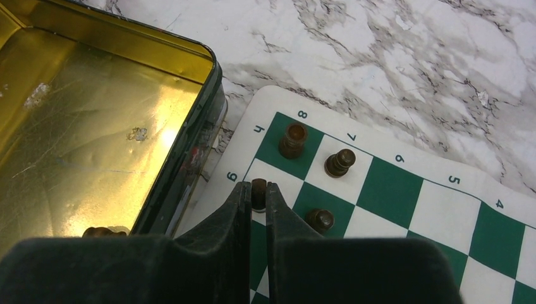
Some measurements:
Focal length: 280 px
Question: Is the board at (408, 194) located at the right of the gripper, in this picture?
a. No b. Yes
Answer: b

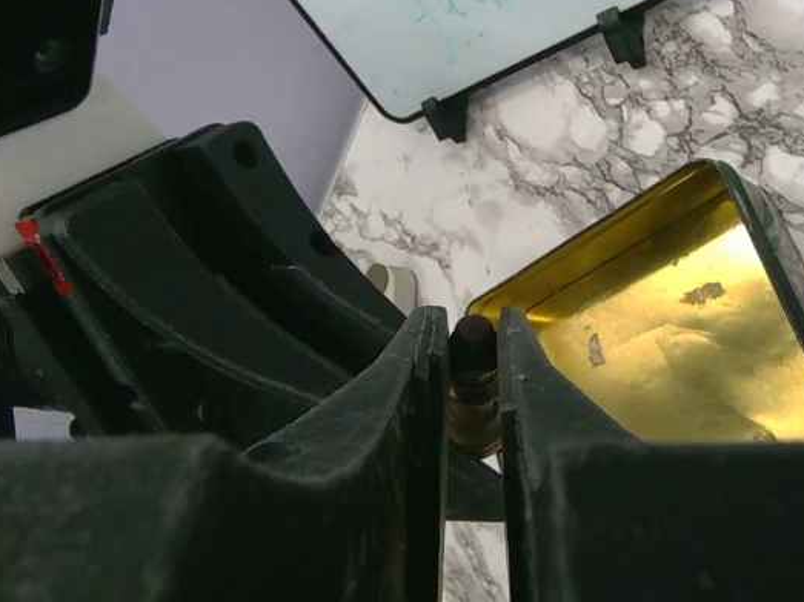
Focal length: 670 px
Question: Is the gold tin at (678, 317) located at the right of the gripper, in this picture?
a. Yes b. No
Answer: a

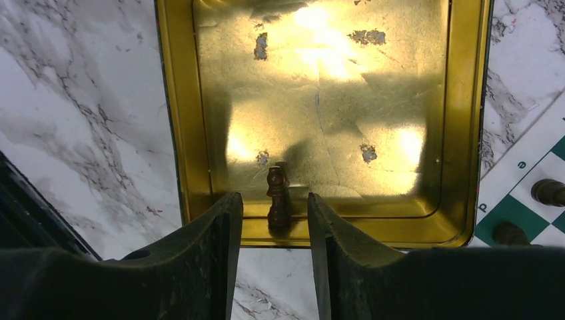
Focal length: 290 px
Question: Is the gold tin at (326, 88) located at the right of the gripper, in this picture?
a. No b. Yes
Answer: b

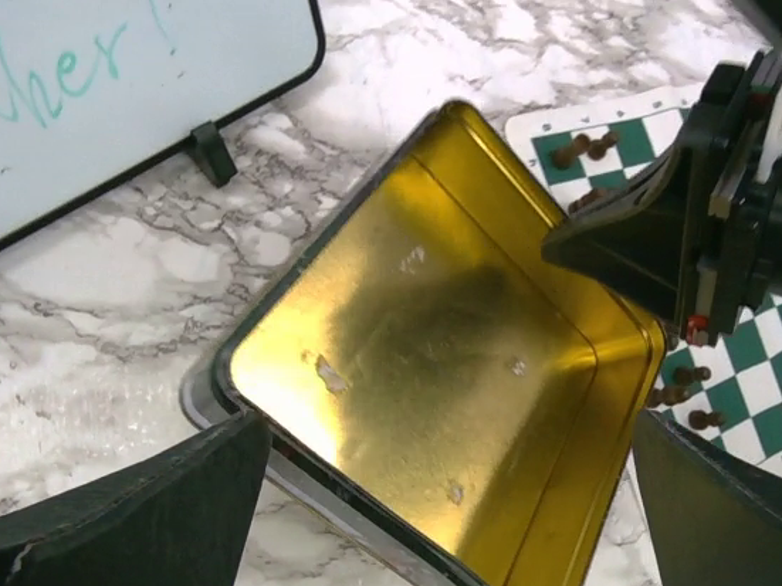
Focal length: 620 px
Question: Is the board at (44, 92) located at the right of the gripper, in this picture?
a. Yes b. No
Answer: b

